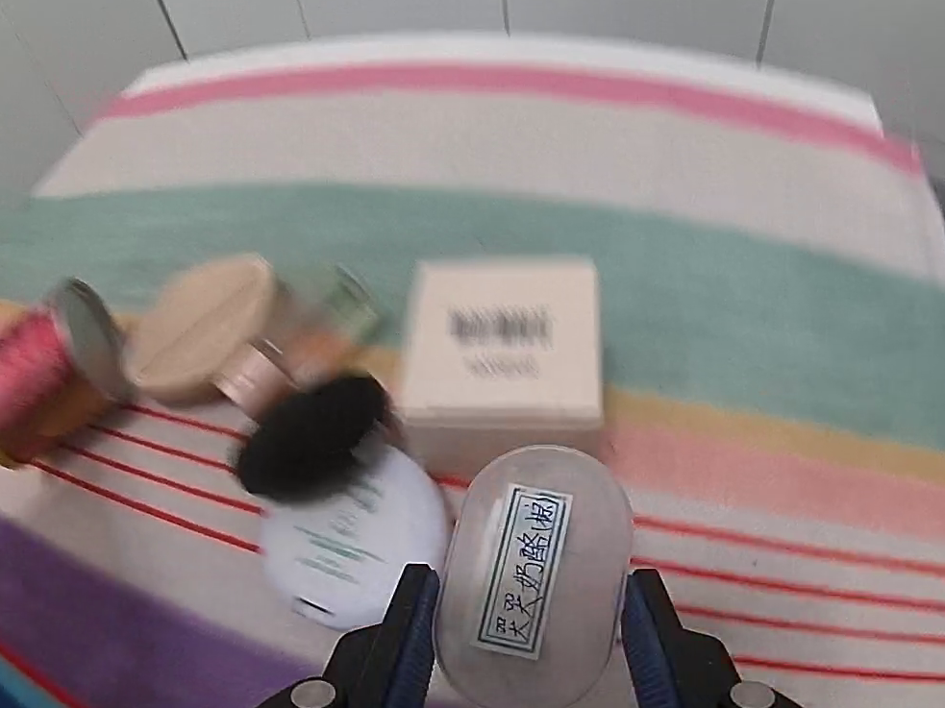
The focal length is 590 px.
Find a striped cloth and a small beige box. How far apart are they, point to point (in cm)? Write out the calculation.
Striped cloth: pixel (796, 435), depth ≈ 18.5 cm
Small beige box: pixel (502, 339), depth ≈ 15.4 cm
Gap in the image plane ≈ 10.1 cm
Depth gap = 18.5 - 15.4 = 3.1 cm
Distance = √(gap in the image plane² + depth gap²) = √(10.1² + 3.1²) = 10.6 cm
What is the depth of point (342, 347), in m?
0.203
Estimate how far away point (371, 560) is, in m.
0.158
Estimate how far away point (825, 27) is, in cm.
72.6
